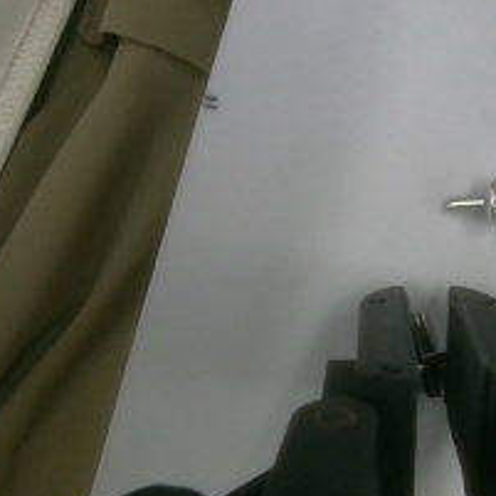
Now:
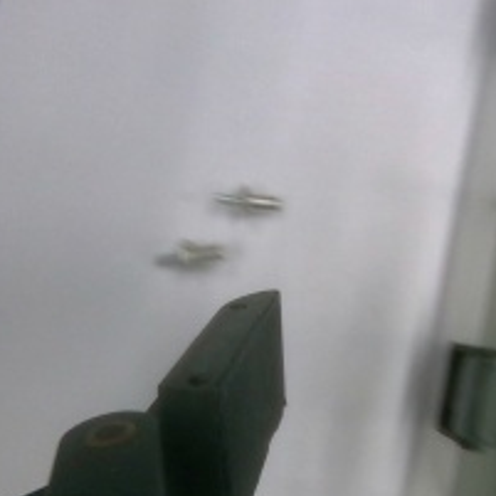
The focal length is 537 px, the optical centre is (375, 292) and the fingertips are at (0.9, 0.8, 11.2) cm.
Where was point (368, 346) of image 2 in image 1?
out of view
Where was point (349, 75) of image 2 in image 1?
out of view
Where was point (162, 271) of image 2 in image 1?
[451, 220]
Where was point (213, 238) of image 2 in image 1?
out of view
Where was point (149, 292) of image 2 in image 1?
[431, 247]
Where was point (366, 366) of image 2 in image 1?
out of view
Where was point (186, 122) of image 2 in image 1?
out of view
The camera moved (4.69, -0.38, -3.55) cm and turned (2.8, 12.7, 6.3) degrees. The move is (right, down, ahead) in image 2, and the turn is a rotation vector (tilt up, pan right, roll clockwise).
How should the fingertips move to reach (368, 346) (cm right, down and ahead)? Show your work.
Same point in image 1: out of view, so can't triangulate
Estimated depth ≈ 15.6 cm
Right of the camera = (x - centre x) × depth / focal length = (368 - 375) × 15.6 / 537 = -0.2 cm
Down from the camera = (y - centre y) × depth / focal length = (346 - 292) × 15.6 / 537 = 1.6 cm
Offset = (right, down, depth) - fingertips = (-0.2, 1.6, 15.6) - (0.9, 0.8, 11.2) = (-1.1, 0.8, 4.4) cm
Between the fingers? no
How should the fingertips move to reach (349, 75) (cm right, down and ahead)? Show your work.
Same point in image 1: out of view, so can't triangulate
Estimated depth ≈ 15.5 cm
Right of the camera = (x - centre x) × depth / focal length = (349 - 375) × 15.5 / 537 = -0.8 cm
Down from the camera = (y - centre y) × depth / focal length = (75 - 292) × 15.5 / 537 = -6.3 cm
Offset = (right, down, depth) - fingertips = (-0.8, -6.3, 15.5) - (0.9, 0.8, 11.2) = (-1.7, -7.1, 4.3) cm
Between the fingers? no
